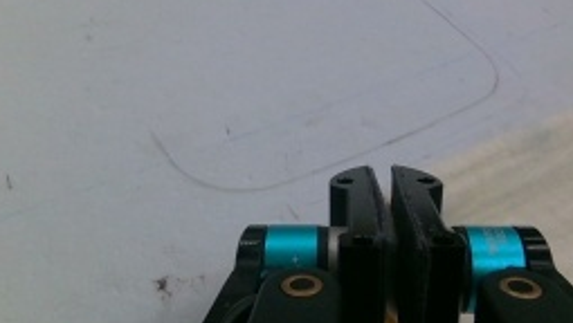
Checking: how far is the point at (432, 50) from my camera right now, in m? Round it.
Roughly 0.21 metres from the viewpoint.
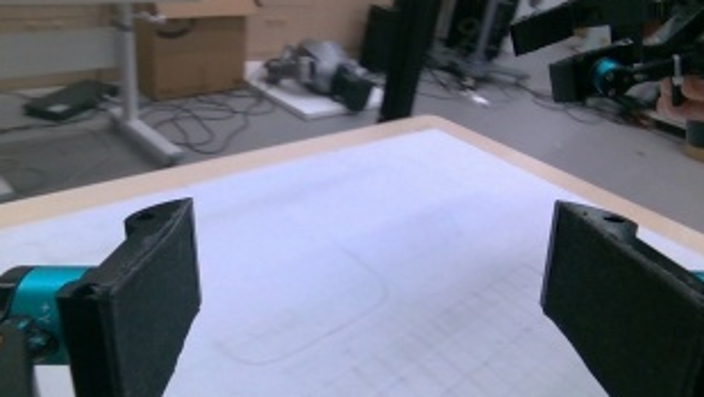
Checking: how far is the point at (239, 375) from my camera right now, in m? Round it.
Roughly 0.30 metres from the viewpoint.
